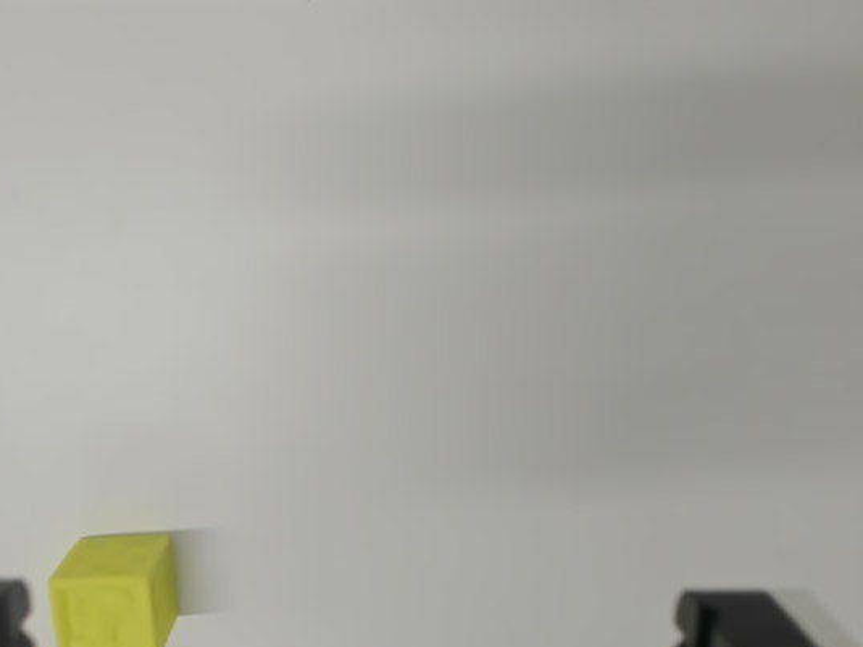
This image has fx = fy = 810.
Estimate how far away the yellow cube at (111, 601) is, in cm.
45.7
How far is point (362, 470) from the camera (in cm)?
48.0
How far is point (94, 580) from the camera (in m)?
0.44
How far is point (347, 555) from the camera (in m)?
0.49
